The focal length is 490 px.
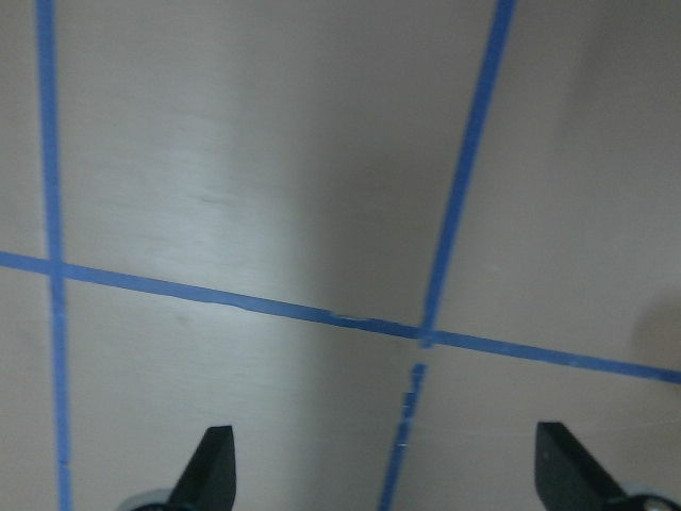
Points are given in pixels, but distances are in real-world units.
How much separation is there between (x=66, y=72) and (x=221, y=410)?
23.3 centimetres

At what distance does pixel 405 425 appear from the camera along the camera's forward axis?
1.164 ft

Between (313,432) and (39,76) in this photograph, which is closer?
(39,76)

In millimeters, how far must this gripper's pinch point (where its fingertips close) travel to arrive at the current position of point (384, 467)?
231

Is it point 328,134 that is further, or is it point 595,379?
point 595,379

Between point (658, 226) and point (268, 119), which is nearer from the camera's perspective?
point (268, 119)

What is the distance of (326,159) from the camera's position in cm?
28.8

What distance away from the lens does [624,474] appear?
372 millimetres

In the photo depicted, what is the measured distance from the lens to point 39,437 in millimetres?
355

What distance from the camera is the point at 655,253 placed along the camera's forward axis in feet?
1.019

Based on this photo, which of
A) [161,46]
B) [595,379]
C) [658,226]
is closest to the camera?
[161,46]

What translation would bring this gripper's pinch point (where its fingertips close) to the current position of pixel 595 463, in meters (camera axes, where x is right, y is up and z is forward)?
(0.048, 0.008, -0.042)

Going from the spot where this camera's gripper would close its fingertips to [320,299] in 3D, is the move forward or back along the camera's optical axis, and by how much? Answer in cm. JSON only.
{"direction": "forward", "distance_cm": 16.0}

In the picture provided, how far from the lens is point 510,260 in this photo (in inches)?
12.28

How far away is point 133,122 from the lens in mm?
280

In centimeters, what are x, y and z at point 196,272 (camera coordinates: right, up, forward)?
(-9.3, -0.9, 31.2)

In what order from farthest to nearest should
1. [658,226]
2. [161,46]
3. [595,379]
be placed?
[595,379] > [658,226] > [161,46]

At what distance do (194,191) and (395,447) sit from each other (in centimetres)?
22.9

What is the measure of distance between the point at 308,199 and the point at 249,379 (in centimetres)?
13.4

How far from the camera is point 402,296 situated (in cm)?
32.0

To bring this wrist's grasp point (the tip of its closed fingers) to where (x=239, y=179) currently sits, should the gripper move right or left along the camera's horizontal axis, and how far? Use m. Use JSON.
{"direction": "left", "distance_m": 0.074}

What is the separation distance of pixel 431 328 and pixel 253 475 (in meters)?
0.176

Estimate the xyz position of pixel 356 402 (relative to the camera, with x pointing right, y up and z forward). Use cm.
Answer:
(1.0, -10.2, 34.8)

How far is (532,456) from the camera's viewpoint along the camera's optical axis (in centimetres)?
36.5

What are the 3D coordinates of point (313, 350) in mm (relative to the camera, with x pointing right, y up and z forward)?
(-20, -63, 333)

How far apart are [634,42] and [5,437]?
18.90 inches

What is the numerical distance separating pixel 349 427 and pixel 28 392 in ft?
0.740
